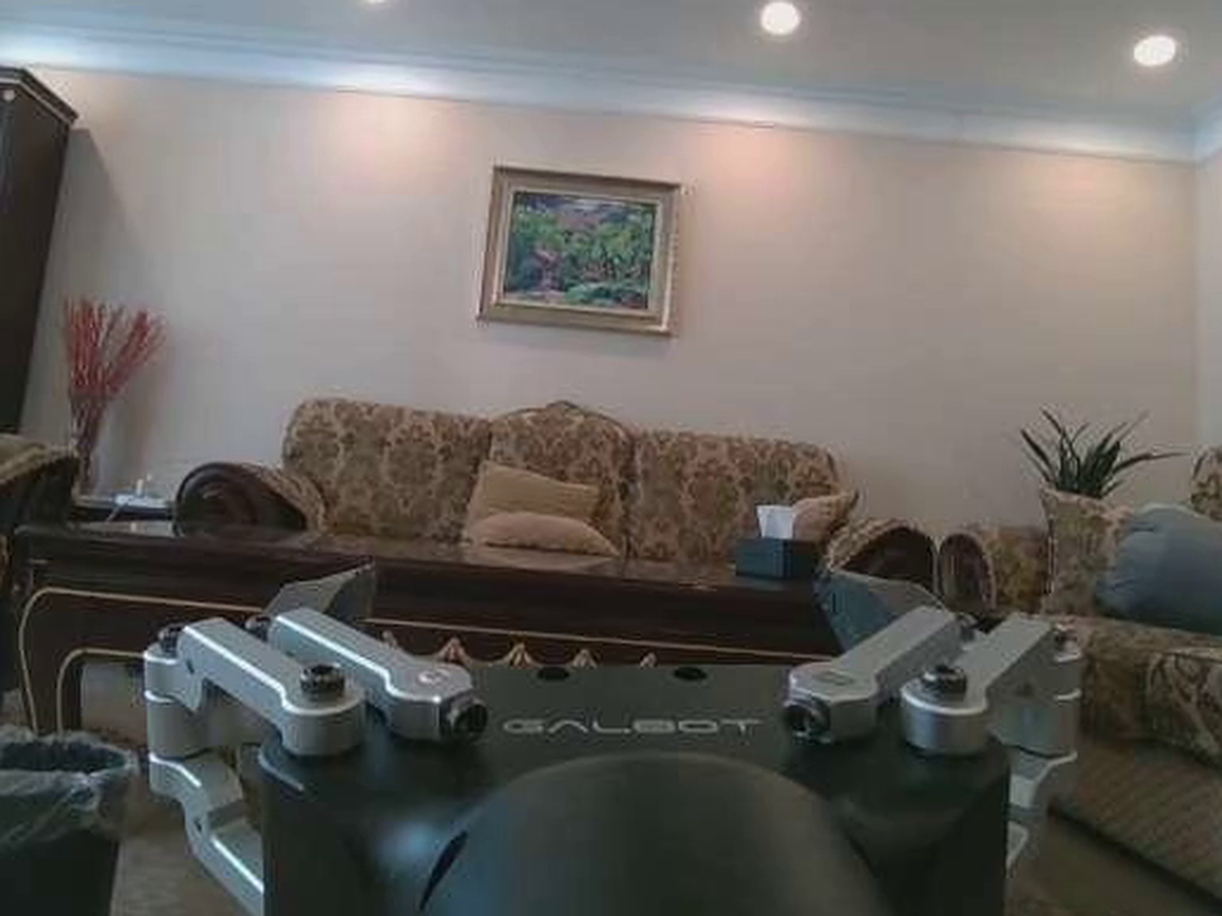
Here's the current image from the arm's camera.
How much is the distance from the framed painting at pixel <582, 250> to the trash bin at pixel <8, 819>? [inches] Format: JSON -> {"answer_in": 122.9}
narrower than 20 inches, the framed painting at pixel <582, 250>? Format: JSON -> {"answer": false}
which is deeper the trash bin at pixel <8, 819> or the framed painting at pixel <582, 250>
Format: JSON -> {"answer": "framed painting"}
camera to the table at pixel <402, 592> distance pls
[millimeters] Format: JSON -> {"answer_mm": 1546}
